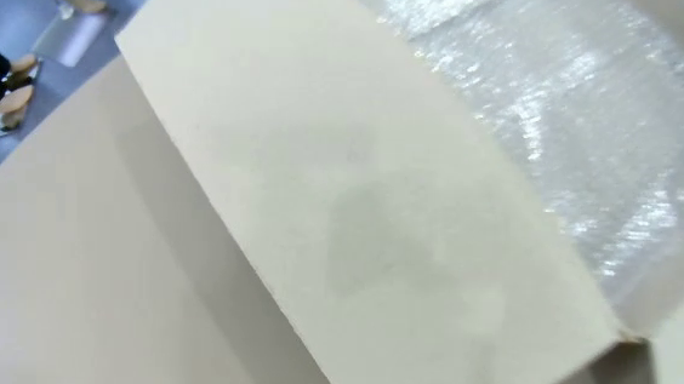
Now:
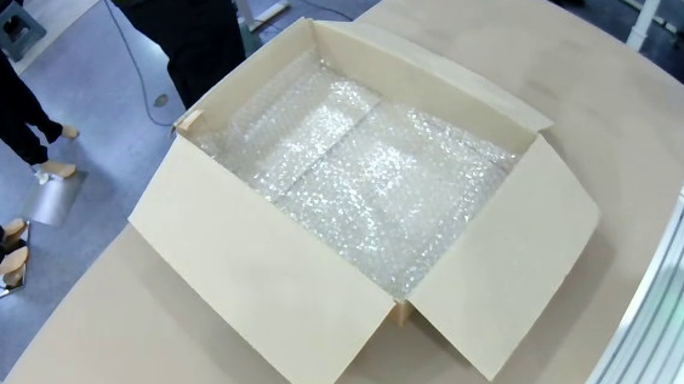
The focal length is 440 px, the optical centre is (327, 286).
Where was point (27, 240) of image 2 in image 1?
[35, 78]
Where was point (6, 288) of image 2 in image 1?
[3, 130]
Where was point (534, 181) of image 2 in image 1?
out of view
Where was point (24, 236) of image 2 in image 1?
[33, 74]
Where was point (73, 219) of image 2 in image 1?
[90, 61]
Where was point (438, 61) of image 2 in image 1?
out of view
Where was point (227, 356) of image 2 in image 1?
[242, 315]
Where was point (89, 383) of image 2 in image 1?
[14, 302]
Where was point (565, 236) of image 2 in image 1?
out of view
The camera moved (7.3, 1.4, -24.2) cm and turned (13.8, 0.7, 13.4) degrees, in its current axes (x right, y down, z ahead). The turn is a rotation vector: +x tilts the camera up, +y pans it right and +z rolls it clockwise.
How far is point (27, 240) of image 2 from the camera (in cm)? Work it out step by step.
Match in image 1: (35, 78)
Lens distortion: too large to triangulate
Estimated depth ≈ 175.7 cm
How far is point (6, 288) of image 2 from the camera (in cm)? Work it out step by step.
Match in image 1: (3, 130)
Lens distortion: too large to triangulate
Estimated depth ≈ 166.7 cm
